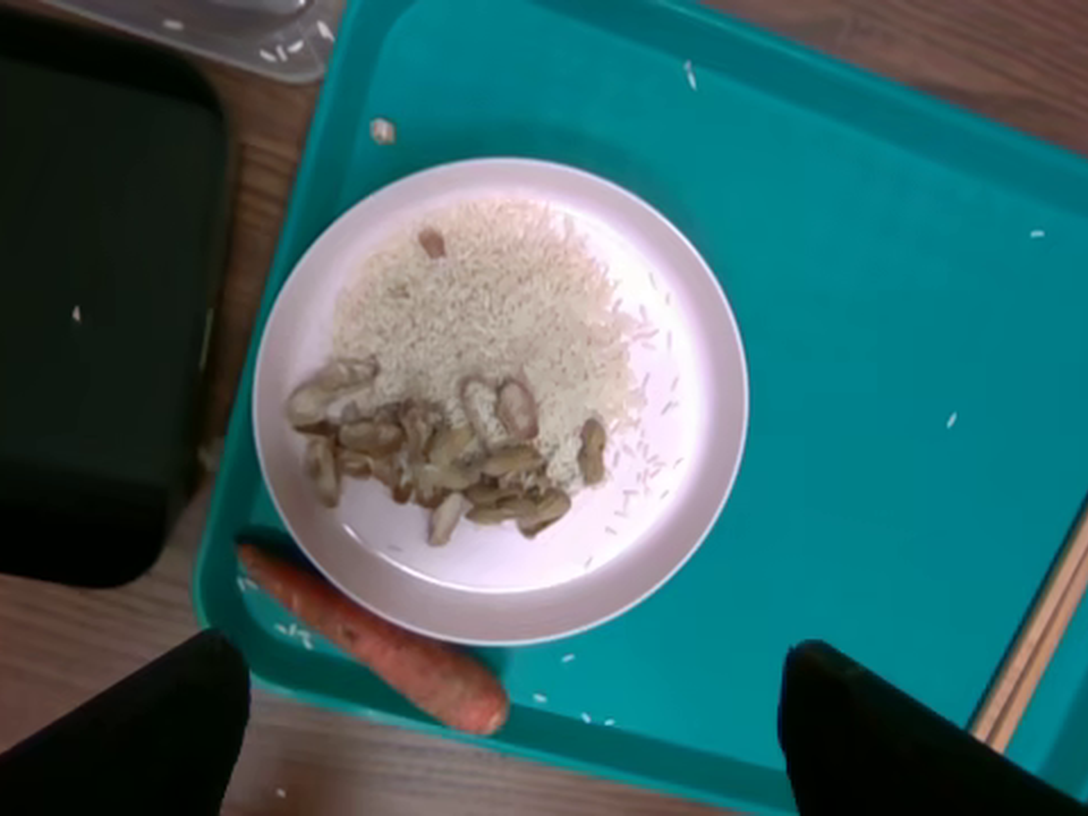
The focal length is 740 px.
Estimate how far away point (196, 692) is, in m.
0.081
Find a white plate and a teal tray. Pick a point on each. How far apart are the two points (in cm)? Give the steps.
White plate: pixel (486, 590), depth ≈ 30.9 cm
Teal tray: pixel (959, 273), depth ≈ 30.1 cm
Offset in the image plane ≈ 23.6 cm
Depth offset = 30.9 − 30.1 = 0.8 cm
Total distance = √(offset in the image plane² + depth offset²) = √(23.6² + 0.8²) = 23.6 cm
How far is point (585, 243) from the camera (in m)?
0.281
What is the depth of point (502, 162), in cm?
26.6
